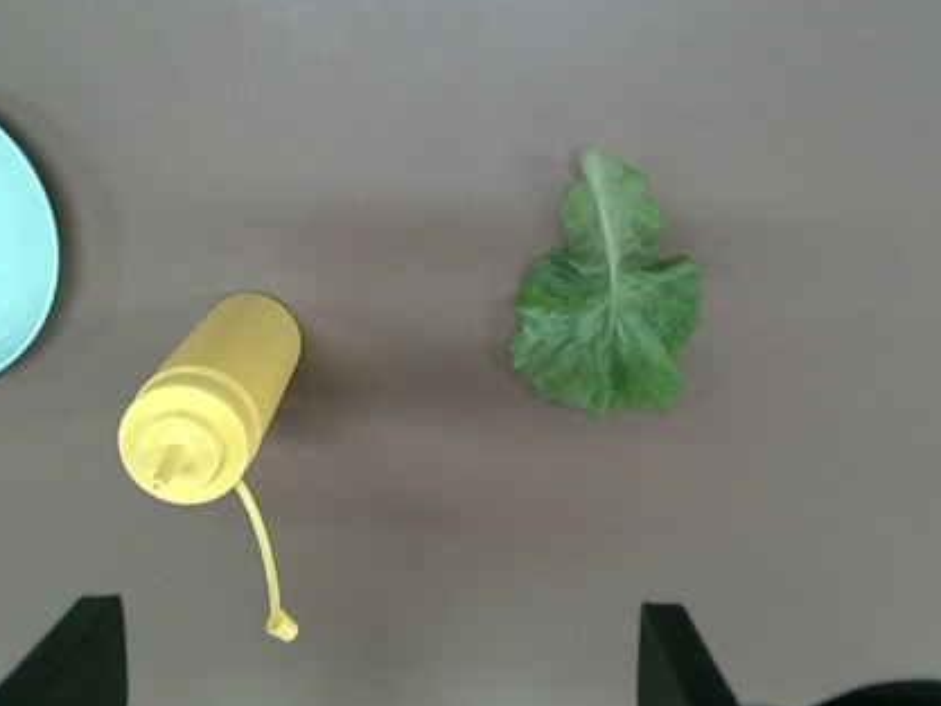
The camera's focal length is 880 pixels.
Sweeping the green lettuce leaf closer to the yellow squeeze bottle located at [195, 425]: fingers go on which side of the green lettuce leaf, right or left, in the camera view?
A. right
B. left

A

If the gripper drifted off the yellow squeeze bottle located at [195, 425] and ended up over the green lettuce leaf, which way did it drift, right or left?
A. left
B. right

B

Reading the image line by line, starting at the top like a page of text, which of the green lettuce leaf or the yellow squeeze bottle located at [195, 425] comes later?
A. the green lettuce leaf
B. the yellow squeeze bottle

B

